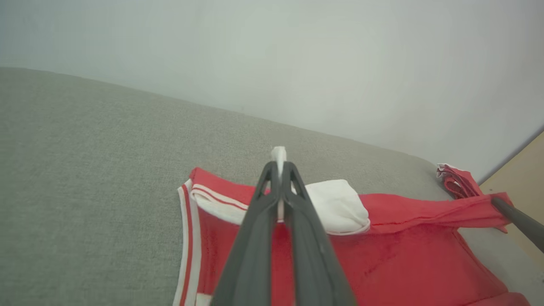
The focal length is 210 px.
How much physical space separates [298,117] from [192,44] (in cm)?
34.9

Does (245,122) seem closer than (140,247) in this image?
No

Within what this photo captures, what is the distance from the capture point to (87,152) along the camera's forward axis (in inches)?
8.30

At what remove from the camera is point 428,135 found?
804mm

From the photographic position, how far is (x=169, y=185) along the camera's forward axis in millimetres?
211

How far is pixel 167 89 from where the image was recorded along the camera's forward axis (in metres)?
0.52

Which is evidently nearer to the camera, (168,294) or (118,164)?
(168,294)

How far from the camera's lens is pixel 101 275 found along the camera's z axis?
138 mm

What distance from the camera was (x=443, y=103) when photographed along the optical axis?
720 mm

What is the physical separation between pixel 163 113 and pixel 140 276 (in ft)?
0.78

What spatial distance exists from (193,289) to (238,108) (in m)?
0.49

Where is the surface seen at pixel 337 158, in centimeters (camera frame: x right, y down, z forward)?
(12.6, 2.4, 39.1)

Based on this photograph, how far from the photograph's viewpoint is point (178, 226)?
7.15 inches

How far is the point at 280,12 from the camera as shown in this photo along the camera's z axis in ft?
1.54

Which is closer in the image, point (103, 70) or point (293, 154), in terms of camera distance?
point (293, 154)

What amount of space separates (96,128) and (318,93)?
523 mm

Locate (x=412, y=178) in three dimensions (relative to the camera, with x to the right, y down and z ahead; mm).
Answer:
(310, 71, 448)

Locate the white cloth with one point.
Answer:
(279, 154)
